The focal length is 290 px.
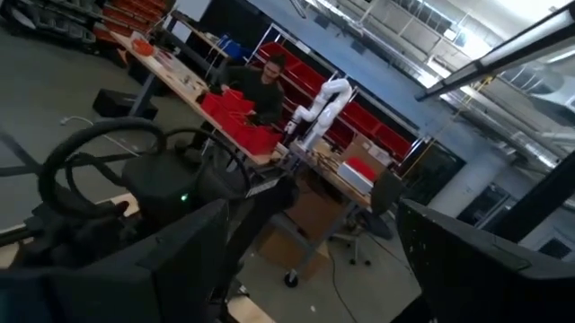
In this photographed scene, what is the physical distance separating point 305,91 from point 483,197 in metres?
3.41

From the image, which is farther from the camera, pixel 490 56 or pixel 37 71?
pixel 37 71

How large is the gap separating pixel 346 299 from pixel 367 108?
2454 millimetres

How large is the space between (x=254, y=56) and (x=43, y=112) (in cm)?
269.4

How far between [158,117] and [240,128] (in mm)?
1789

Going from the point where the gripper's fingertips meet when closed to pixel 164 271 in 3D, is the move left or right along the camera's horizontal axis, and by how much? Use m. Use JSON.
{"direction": "left", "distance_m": 0.037}

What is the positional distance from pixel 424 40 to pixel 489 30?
0.96m

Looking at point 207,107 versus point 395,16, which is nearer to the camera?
point 207,107

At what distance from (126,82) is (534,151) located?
573.5 cm

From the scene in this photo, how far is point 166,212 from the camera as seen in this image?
0.955 feet

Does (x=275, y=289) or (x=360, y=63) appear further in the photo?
(x=360, y=63)

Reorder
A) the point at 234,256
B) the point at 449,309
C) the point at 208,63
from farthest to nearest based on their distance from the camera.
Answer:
1. the point at 208,63
2. the point at 234,256
3. the point at 449,309

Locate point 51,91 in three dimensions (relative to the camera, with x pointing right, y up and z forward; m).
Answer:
(-2.143, 0.651, 2.593)

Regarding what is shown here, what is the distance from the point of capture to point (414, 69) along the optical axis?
421.1cm

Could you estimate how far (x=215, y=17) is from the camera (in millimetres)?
4404

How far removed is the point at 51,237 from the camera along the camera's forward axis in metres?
0.30

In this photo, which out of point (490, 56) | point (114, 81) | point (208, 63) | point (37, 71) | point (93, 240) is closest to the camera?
point (93, 240)

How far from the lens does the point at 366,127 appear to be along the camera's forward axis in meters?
3.83

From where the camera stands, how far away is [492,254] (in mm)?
66

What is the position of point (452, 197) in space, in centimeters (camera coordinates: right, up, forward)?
(268.4, -55.6, 475.8)

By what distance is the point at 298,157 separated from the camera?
2.28m

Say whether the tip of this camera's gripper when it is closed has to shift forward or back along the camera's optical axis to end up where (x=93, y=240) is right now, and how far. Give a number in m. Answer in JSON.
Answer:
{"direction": "forward", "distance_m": 0.184}

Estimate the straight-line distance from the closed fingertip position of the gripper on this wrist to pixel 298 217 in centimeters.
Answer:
238.8

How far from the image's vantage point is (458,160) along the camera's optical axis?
15.312 ft

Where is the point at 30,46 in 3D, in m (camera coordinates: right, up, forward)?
(-2.726, 1.242, 3.030)

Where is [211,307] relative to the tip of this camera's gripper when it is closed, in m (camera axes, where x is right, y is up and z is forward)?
(-0.204, -0.339, 0.613)

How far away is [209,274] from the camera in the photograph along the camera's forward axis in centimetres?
8.8
